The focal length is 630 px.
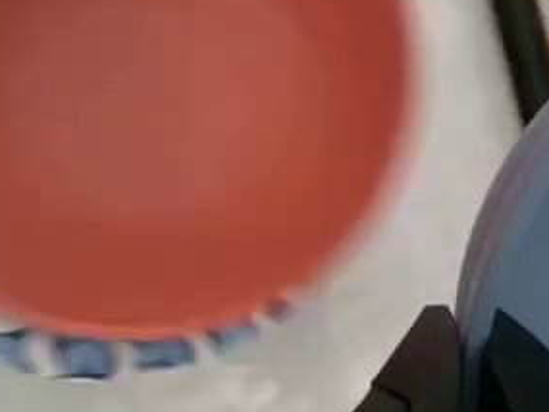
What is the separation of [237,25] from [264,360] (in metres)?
0.164

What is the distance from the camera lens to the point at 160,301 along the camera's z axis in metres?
0.173

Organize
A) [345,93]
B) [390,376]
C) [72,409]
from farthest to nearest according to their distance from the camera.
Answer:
[72,409] > [345,93] > [390,376]

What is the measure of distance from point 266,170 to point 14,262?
0.252ft

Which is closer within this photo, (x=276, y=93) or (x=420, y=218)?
(x=276, y=93)

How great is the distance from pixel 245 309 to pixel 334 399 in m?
0.167

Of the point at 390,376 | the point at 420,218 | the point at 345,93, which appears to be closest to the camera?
the point at 390,376

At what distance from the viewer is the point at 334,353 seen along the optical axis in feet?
1.038

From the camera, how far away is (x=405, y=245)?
0.335m

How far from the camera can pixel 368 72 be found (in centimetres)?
18.7

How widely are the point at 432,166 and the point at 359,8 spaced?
17.5 centimetres

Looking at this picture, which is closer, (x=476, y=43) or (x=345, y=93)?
(x=345, y=93)

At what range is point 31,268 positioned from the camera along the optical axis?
0.173 meters

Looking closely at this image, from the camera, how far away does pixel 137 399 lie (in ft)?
0.942

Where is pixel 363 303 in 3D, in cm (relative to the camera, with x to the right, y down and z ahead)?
(4.8, 5.2, 32.4)

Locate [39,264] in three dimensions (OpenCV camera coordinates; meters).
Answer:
(-0.061, 0.016, 0.176)

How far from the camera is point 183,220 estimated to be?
0.665 ft

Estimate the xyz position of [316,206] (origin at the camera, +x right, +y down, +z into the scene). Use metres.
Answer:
(0.013, 0.000, 0.187)

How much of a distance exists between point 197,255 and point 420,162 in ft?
0.624

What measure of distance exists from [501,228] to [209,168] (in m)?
0.136

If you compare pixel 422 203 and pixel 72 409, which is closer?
pixel 72 409

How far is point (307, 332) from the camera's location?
12.34 inches

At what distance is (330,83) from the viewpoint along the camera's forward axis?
200mm
